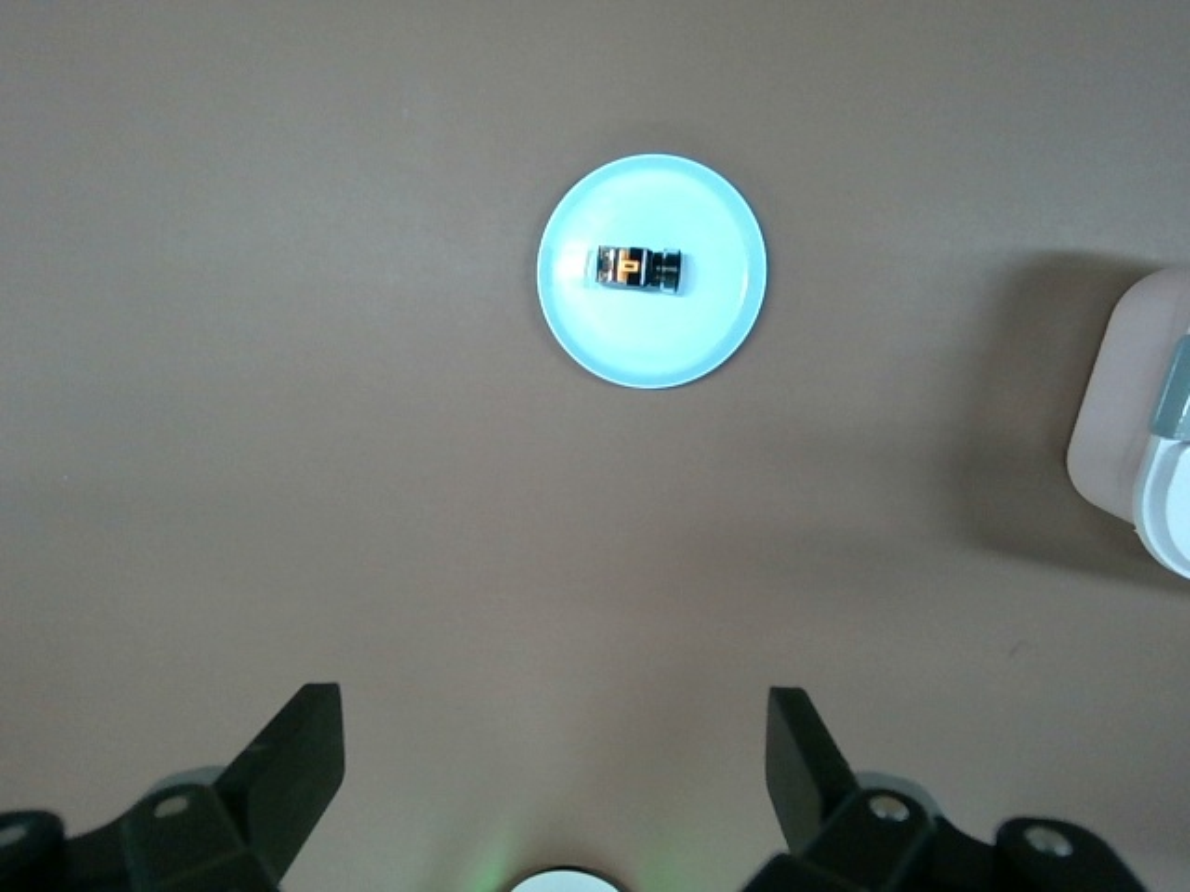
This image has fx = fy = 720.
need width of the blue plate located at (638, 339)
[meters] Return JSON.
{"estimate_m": 0.185}
